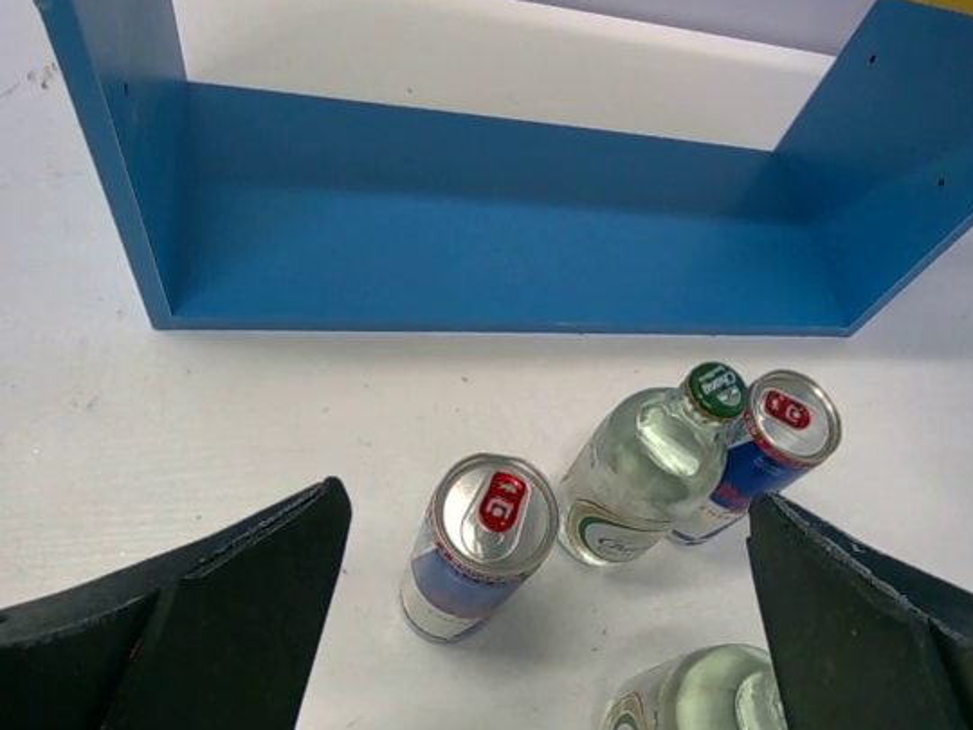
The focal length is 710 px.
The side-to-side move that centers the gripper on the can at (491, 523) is 2.7 cm to the left.
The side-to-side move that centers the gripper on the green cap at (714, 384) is 6.3 cm to the right.
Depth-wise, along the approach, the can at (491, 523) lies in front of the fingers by 6.2 cm.
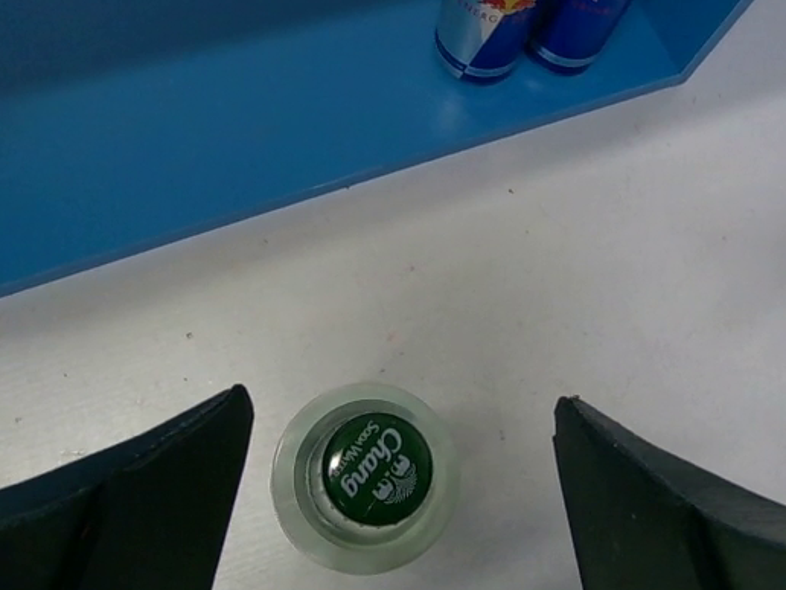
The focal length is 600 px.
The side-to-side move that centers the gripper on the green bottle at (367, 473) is 0.7 cm to the left.
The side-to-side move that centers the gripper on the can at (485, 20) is 3.4 cm to the right.
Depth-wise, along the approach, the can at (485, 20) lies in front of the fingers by 24.2 cm.
